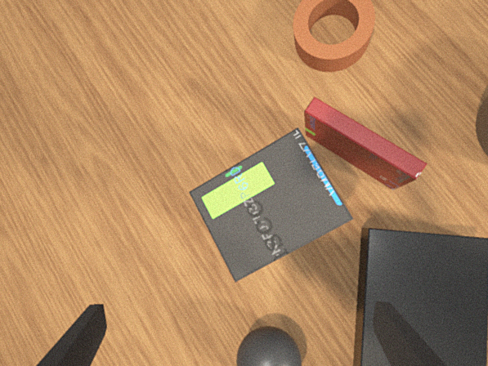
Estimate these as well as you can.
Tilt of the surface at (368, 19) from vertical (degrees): 90
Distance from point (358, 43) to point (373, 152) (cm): 8
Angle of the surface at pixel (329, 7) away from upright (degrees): 0
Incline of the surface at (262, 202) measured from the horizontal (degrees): 0
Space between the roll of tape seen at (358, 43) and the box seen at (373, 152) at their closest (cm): 4
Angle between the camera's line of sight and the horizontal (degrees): 77
